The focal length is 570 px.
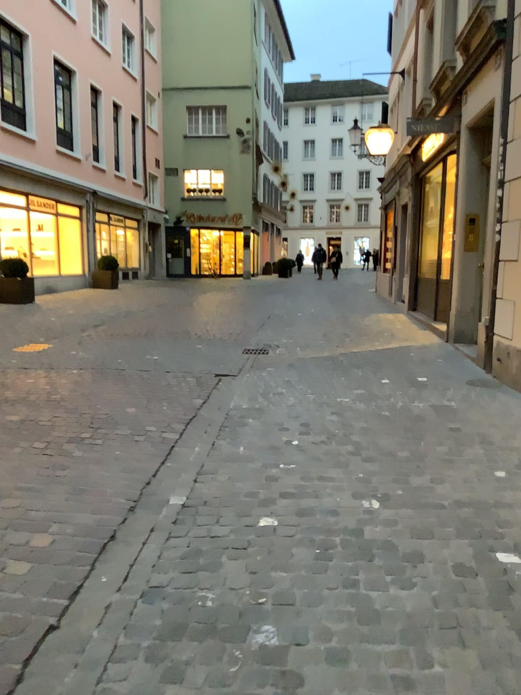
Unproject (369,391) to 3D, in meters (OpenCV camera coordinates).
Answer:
(0.96, 0.45, 4.99)

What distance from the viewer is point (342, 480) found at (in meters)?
3.15

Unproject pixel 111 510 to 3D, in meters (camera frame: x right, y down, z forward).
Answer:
(-0.72, 0.83, 2.78)

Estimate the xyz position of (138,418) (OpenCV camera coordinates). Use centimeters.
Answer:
(-89, 57, 420)

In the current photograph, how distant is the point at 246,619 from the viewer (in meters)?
1.98

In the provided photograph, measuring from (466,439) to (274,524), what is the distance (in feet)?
5.57

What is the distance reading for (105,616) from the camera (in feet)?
6.59

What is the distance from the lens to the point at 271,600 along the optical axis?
6.82ft

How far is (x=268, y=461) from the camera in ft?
11.3

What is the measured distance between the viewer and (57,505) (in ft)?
9.17

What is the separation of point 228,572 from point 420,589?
2.42 feet

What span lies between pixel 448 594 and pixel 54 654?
4.51 ft

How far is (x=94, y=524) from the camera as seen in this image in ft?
8.65

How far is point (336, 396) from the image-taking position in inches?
191

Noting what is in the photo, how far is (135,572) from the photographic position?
7.44 ft

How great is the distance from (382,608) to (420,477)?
4.05ft

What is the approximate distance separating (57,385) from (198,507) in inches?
98.7
